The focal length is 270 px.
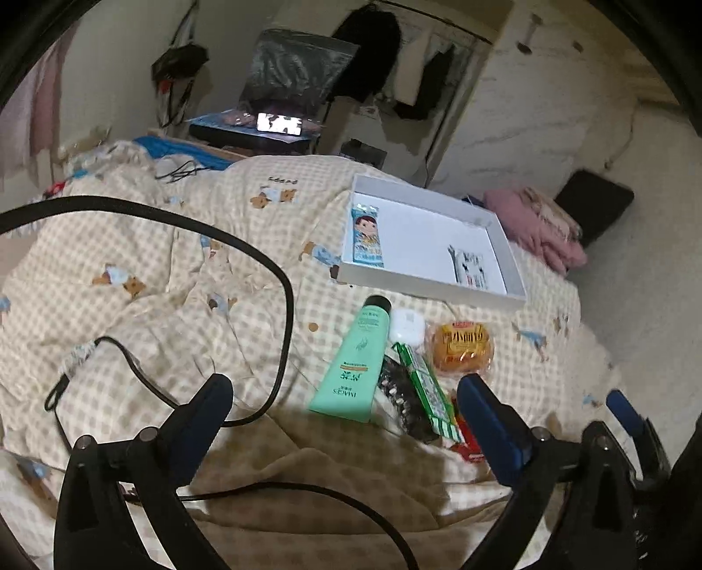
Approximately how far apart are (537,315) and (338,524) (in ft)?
1.212

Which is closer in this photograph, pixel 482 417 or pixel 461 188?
pixel 482 417

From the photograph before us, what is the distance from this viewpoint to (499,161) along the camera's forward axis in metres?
1.083

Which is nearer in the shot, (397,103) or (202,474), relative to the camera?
(202,474)

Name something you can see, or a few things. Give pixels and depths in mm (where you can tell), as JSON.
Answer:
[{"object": "green tube", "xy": [358, 364], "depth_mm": 234}, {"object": "white earbud case", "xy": [406, 325], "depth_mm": 296}, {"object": "red packet", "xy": [467, 443]}, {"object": "orange snack pack", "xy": [461, 346], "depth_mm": 262}, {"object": "small white packet", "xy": [469, 266], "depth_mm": 353}, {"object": "white shallow box", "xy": [509, 260], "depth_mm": 364}]

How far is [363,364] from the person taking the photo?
23.2 cm

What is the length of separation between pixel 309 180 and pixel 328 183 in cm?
3.7

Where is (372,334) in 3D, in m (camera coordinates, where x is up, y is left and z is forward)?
(-0.033, -0.027, 0.255)

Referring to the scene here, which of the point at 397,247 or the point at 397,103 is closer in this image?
the point at 397,247

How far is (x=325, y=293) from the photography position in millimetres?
307

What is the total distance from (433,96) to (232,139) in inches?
42.97

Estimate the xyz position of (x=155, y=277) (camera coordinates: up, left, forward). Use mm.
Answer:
(30, 251, 296)

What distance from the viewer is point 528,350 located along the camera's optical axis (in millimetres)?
288

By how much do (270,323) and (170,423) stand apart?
203 millimetres

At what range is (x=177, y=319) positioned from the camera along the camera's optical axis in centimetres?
23.9

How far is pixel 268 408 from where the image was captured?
19.8 centimetres

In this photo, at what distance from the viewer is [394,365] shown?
24.7cm

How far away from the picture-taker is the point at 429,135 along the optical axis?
4.897ft
